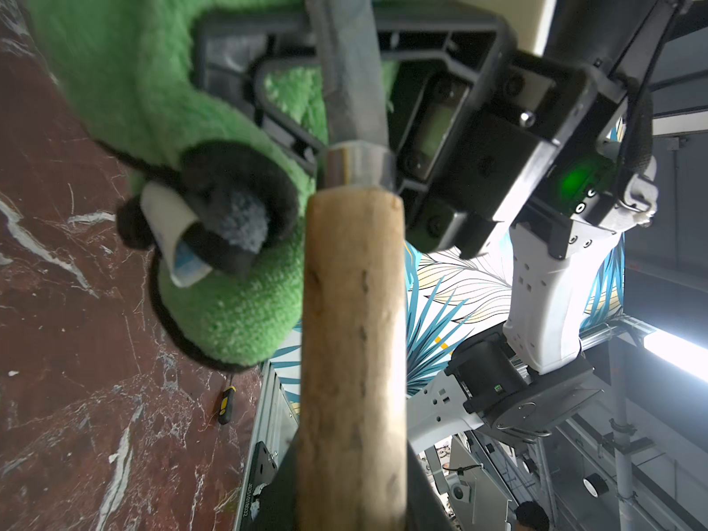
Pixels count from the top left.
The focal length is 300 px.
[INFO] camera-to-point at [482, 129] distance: 9.6 cm
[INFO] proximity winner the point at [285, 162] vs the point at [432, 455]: the point at [285, 162]
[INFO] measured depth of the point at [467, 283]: 73.8 cm
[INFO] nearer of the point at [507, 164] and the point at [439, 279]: the point at [507, 164]
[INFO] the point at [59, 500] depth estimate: 20.0 cm
